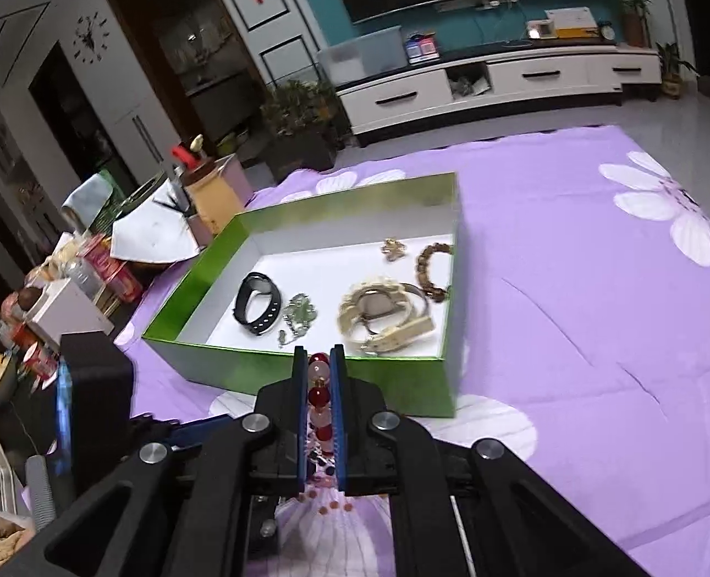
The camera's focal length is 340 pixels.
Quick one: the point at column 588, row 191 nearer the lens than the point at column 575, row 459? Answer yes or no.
no
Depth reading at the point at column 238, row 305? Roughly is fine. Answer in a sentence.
I'd estimate 36 centimetres.
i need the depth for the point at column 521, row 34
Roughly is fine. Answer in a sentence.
I'd say 140 centimetres.
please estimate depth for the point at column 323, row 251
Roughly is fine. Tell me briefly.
Close to 40 centimetres.
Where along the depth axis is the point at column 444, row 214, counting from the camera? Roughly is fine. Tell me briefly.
Somewhere near 33 centimetres.
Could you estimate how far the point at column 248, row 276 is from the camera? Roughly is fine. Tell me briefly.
Somewhere near 36 centimetres.
